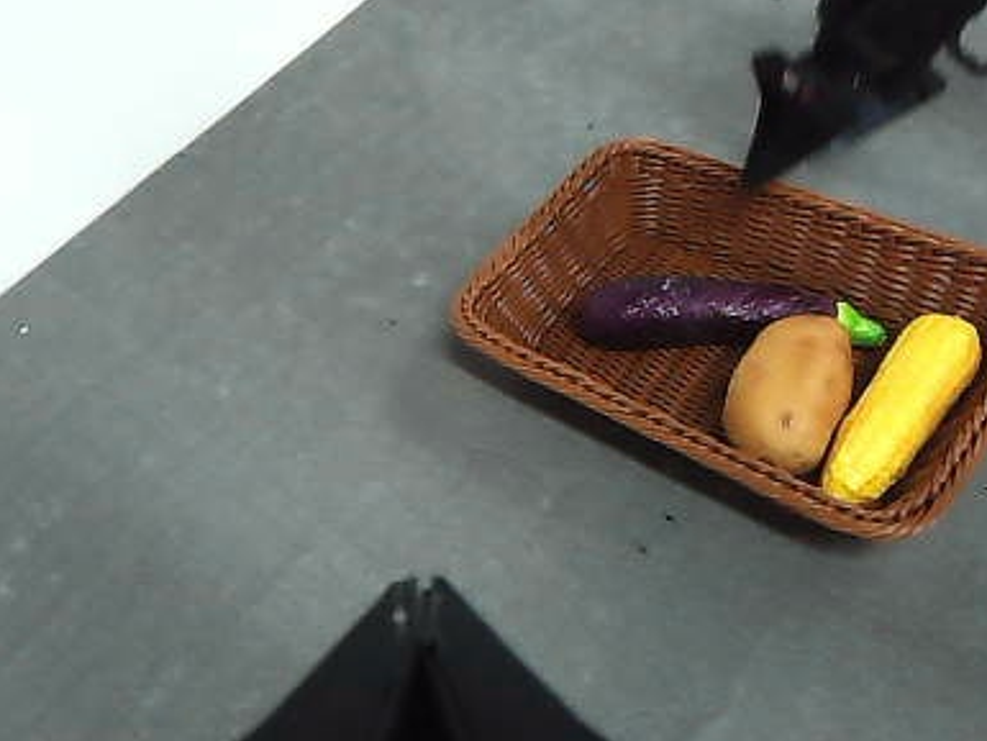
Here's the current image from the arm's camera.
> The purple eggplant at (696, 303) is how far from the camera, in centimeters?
It's 66.1 cm away.
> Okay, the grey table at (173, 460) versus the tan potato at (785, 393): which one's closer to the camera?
It's the tan potato.
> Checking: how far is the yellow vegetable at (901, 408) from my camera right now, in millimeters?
I'd estimate 578 mm.
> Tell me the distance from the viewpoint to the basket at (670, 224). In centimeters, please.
74.7 cm or so.
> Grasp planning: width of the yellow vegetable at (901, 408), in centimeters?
The yellow vegetable at (901, 408): about 3.8 cm.
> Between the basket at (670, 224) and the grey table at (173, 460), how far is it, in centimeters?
Estimated: 35.2 cm.
